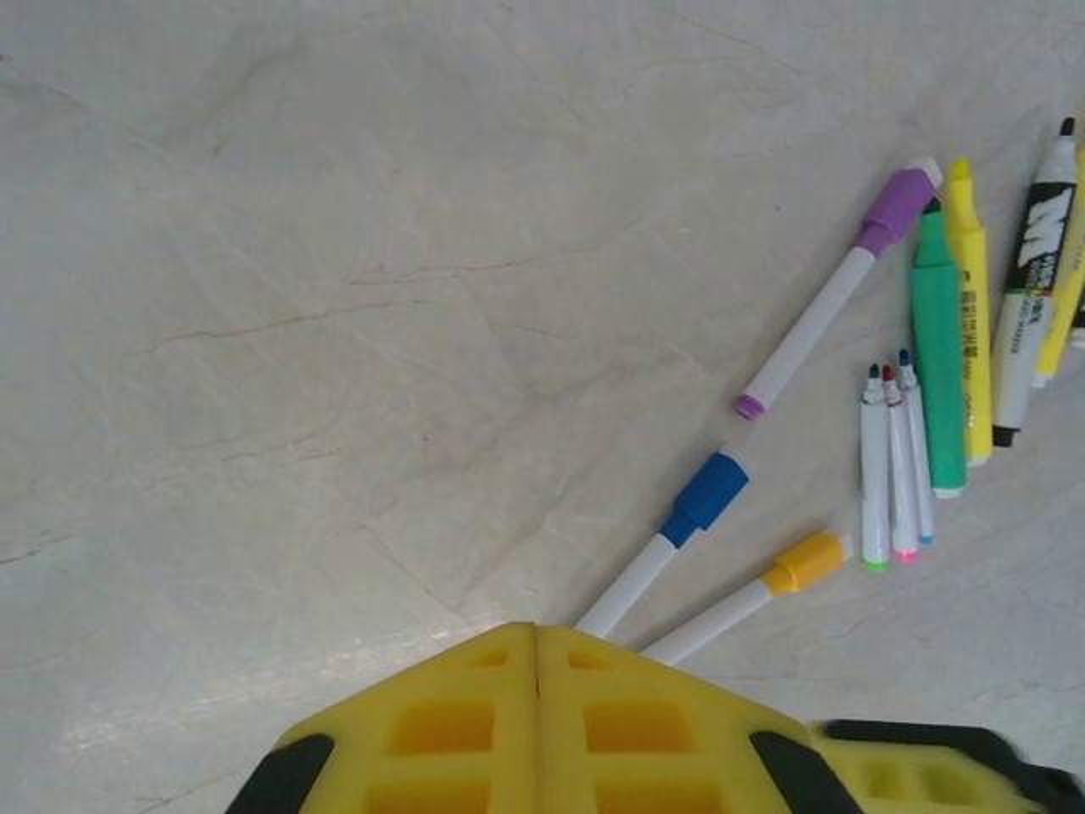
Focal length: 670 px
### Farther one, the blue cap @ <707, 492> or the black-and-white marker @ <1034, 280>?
Farther: the black-and-white marker

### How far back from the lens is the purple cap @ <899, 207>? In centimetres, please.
It's about 23.2 centimetres away.

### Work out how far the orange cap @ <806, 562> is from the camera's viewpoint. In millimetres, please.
Maybe 251 millimetres.

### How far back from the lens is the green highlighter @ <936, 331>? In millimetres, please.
Looks like 253 millimetres.

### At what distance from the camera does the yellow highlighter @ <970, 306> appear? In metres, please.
The camera is 0.253 metres from the yellow highlighter @ <970, 306>.

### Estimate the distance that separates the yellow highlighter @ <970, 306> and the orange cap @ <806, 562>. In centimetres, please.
It comes to 11.7 centimetres.

